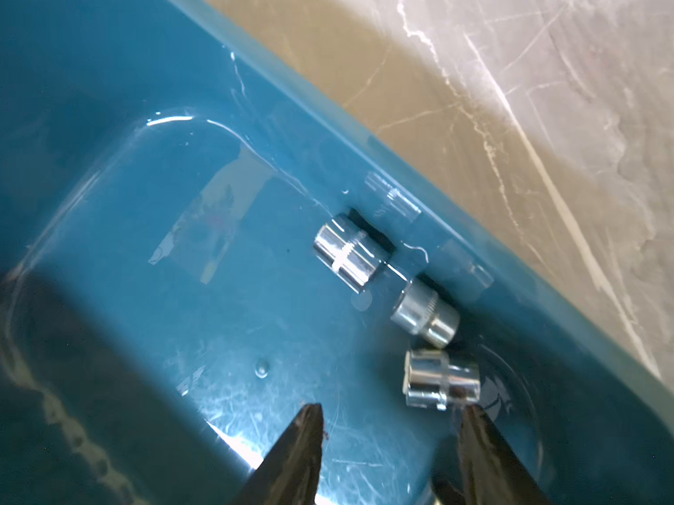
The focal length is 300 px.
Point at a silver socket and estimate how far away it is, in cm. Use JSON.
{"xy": [428, 318], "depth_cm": 10.9}
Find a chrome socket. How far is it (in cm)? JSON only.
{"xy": [348, 250], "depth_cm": 11.0}
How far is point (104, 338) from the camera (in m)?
0.129
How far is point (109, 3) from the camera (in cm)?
9.4
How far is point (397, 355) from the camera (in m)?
0.126
